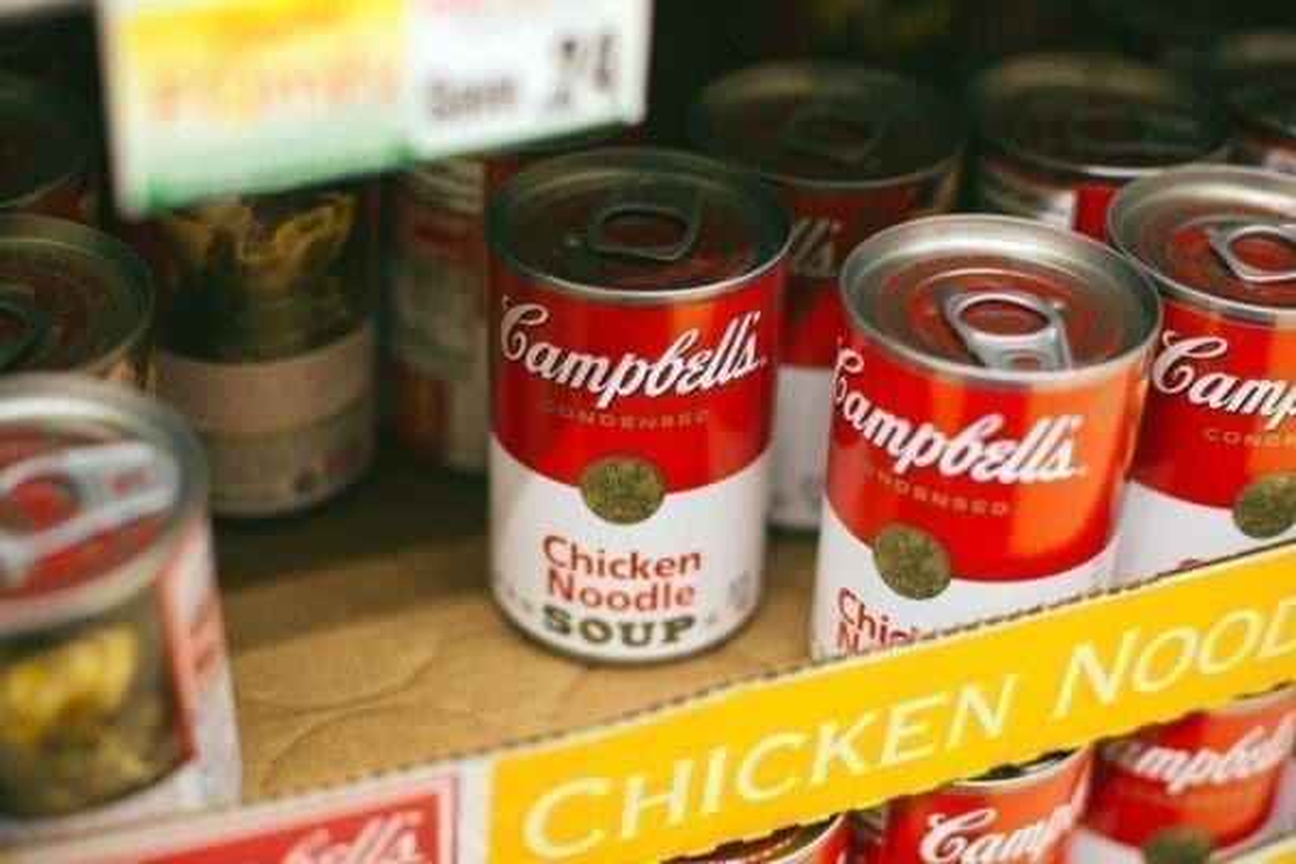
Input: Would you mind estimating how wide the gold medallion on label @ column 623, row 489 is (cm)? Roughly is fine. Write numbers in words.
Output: Two centimetres.
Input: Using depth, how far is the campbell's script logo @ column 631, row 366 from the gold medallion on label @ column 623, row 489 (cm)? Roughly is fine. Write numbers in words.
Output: Three centimetres.
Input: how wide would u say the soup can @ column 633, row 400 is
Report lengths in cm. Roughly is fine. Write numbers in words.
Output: Six centimetres.
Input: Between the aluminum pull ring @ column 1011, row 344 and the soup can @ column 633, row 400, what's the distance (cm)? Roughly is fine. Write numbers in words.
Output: Eight centimetres.
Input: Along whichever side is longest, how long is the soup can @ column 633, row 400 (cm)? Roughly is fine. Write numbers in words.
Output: Eleven centimetres.
